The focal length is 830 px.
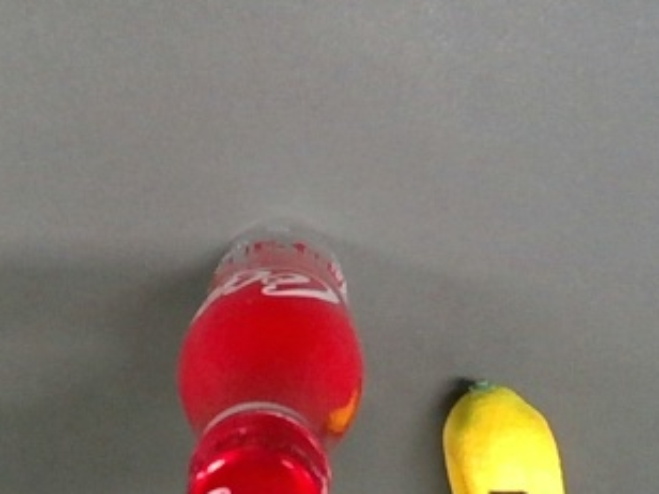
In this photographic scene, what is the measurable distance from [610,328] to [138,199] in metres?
0.200

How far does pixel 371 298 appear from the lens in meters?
0.338

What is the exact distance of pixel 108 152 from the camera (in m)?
0.323

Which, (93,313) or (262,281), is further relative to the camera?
(93,313)

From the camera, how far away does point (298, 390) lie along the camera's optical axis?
185 millimetres

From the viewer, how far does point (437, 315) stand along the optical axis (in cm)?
34.1

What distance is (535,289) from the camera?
13.42 inches

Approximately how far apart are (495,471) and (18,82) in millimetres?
234

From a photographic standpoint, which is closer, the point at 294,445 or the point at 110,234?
the point at 294,445

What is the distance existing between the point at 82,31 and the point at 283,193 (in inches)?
3.98

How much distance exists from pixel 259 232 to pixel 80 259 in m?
0.074

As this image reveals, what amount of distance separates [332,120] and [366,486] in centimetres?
15.4

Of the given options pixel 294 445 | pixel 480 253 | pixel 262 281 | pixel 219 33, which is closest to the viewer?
pixel 294 445

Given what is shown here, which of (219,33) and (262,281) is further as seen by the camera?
(219,33)

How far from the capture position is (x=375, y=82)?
0.323m

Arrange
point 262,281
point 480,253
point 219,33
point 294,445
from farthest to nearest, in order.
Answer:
point 480,253 → point 219,33 → point 262,281 → point 294,445

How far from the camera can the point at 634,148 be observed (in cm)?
33.3

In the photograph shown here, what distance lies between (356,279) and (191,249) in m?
0.068

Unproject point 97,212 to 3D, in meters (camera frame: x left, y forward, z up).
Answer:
(0.093, 0.327, 0.014)

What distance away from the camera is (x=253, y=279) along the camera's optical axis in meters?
0.225

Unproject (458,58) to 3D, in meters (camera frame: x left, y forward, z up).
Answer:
(-0.050, 0.323, 0.074)

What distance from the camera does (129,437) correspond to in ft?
1.130

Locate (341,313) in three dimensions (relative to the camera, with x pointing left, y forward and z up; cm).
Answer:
(-0.3, 22.4, -1.8)
